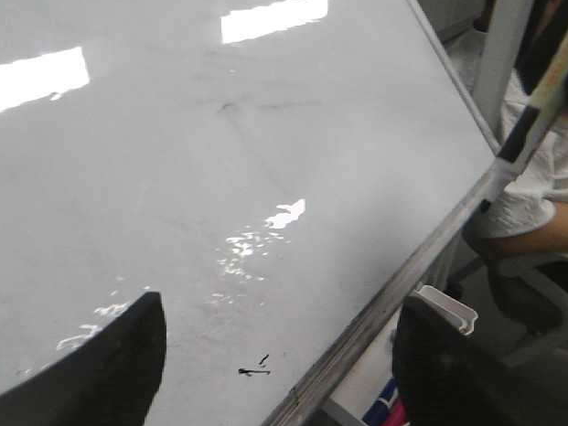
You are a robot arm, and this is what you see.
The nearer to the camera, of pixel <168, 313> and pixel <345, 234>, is pixel <168, 313>.
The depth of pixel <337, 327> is 32 centimeters.
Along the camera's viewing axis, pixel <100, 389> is 8 centimeters out.
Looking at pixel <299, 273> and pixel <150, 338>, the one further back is pixel <299, 273>.
